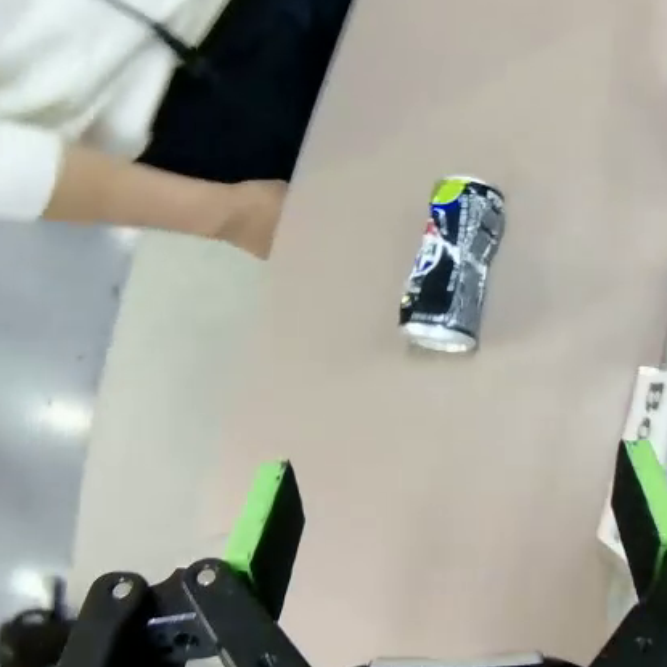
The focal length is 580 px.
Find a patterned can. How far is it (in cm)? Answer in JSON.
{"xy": [442, 302], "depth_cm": 36.1}
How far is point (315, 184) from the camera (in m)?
0.47
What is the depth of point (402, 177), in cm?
44.9
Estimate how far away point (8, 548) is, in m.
1.70
